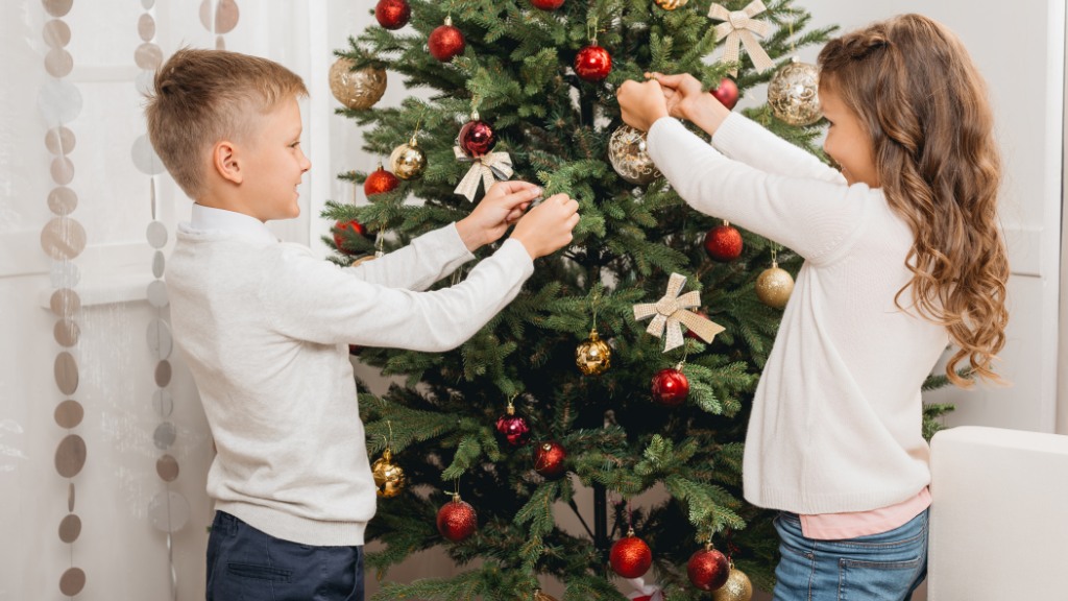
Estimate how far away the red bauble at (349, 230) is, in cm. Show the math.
Endpoints: (349, 220), (349, 255)
Actual size ≈ 6.8 cm
Apparent size = 255 - 220 = 35 px
Focal length ≈ 930 px
Depth = focal length * actual size / apparent size = 930 * 6.8 / 35 = 180.7 cm
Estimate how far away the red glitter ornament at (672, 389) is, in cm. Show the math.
Endpoints: (651, 386), (689, 386)
Actual size ≈ 6.0 cm
Apparent size = 689 - 651 = 38 px
Depth = focal length * actual size / apparent size = 930 * 6.0 / 38 = 146.8 cm
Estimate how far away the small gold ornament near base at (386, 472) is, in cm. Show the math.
Endpoints: (385, 448), (396, 495)
Actual size ≈ 8.5 cm
Apparent size = sqrt((396 - 385)^2 + (495 - 448)^2) = 48 px
Depth = focal length * actual size / apparent size = 930 * 8.5 / 48 = 164.7 cm
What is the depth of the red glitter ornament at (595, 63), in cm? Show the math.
Endpoints: (574, 63), (612, 63)
Actual size ≈ 5.9 cm
Apparent size = 612 - 574 = 38 px
Depth = focal length * actual size / apparent size = 930 * 5.9 / 38 = 144.4 cm
